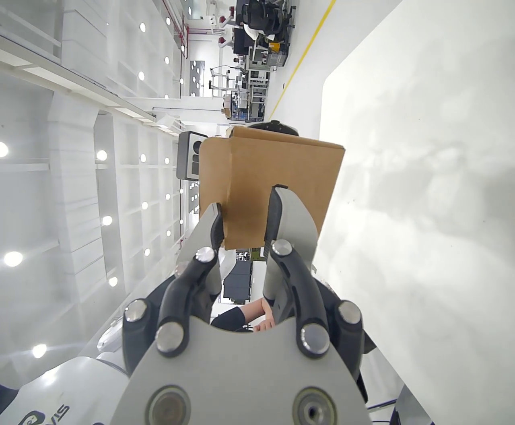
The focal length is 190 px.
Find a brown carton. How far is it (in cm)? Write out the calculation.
Location: (240, 167)
Opposite edges: (254, 247), (275, 133)
Span in the image = √((275 - 254)² + (247 - 133)²) = 116 px
Actual span ≈ 8.9 cm
Depth = focal length × actual span / span in the image = 190 × 8.9 / 116 = 14.6 cm
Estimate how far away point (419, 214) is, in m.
0.261
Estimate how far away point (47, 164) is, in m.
3.048
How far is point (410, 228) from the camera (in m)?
0.277
